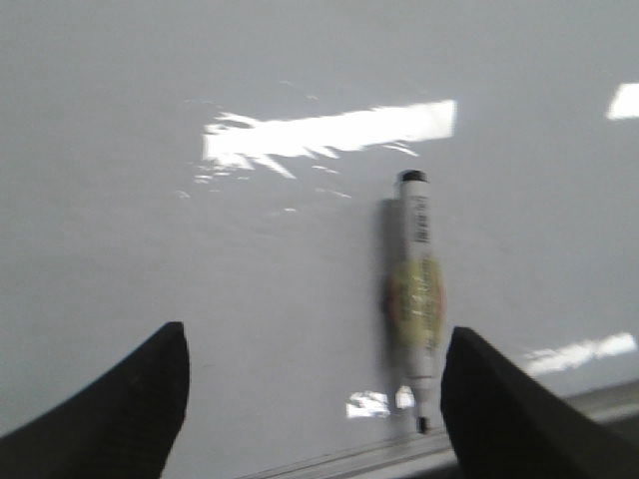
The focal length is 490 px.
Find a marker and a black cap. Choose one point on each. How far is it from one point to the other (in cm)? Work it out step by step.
Marker: pixel (417, 318), depth ≈ 24.2 cm
Black cap: pixel (411, 175), depth ≈ 26.5 cm
Offset in the image plane ≈ 7.3 cm
Depth offset = 26.5 - 24.2 = 2.3 cm
Straight-line distance = √(offset in the image plane² + depth offset²) = √(7.3² + 2.3²) = 7.7 cm
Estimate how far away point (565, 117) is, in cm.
32.5
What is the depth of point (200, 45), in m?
0.282
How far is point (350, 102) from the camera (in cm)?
29.3
